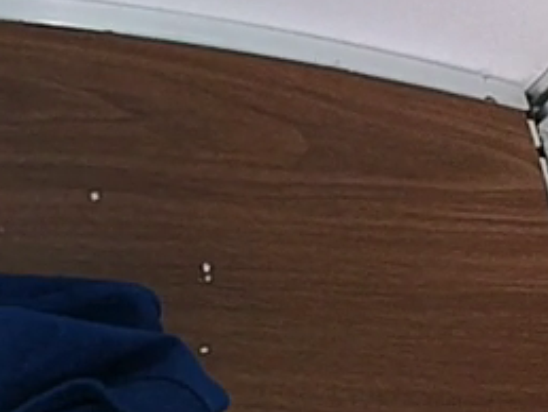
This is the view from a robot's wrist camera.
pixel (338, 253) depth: 343 millimetres
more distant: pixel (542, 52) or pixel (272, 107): pixel (542, 52)
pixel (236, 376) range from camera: 294 millimetres
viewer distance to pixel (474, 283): 366 millimetres
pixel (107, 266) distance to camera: 297 millimetres
